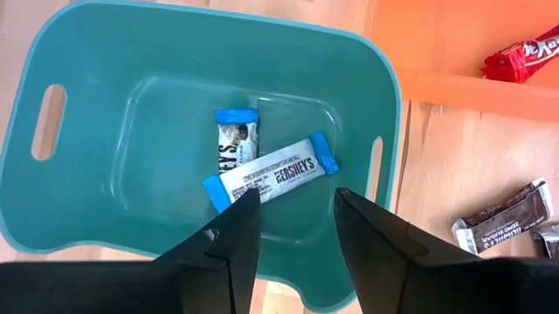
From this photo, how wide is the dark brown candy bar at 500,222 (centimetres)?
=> 2.3
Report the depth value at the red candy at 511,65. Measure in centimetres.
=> 19.2
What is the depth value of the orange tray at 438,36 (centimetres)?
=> 22.5
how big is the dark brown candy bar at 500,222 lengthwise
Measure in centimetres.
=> 7.5
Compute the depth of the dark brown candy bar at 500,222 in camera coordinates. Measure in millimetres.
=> 197
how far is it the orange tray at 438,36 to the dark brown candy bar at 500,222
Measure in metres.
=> 0.148
